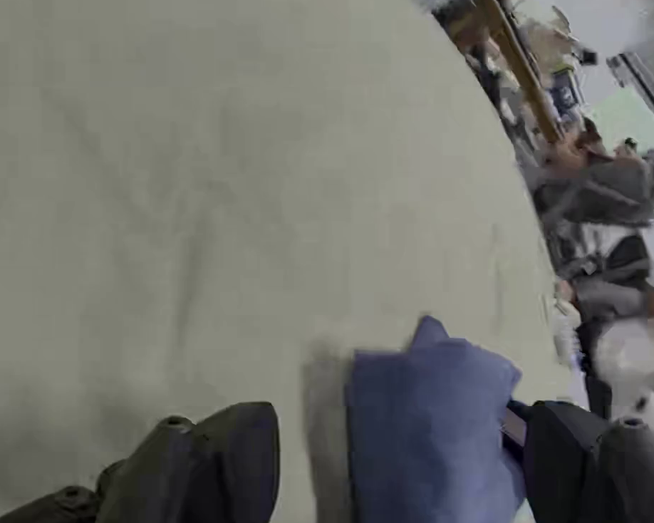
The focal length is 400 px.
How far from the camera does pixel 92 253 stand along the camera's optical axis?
0.12 m

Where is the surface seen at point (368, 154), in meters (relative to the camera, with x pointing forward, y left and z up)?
(0.297, -0.030, 0.081)

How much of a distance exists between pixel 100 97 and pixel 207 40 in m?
0.08

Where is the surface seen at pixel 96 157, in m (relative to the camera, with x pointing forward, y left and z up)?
(0.129, 0.084, 0.035)

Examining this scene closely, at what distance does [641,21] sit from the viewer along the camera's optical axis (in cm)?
431.9

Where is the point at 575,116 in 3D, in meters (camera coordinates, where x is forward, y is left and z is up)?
(1.908, -1.399, 0.822)

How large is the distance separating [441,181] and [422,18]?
0.53 m

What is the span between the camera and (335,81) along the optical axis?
11.49 inches

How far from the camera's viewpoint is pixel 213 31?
0.638 feet

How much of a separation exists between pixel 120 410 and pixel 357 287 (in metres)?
0.15

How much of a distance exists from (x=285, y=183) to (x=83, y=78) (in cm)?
11.2

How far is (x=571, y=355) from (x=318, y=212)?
0.69 meters

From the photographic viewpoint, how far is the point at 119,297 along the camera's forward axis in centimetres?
12.3

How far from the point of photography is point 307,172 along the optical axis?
8.95 inches

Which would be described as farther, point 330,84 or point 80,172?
point 330,84

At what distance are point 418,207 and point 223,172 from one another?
208 millimetres

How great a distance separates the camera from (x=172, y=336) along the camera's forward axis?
0.14 m

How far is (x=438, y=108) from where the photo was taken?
51.7 centimetres

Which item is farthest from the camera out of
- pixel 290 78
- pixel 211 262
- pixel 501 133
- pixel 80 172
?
pixel 501 133

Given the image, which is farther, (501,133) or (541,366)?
(501,133)

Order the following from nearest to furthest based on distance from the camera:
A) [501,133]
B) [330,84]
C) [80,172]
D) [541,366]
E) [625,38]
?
[80,172]
[330,84]
[541,366]
[501,133]
[625,38]

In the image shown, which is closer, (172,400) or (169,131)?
(172,400)

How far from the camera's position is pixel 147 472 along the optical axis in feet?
0.24
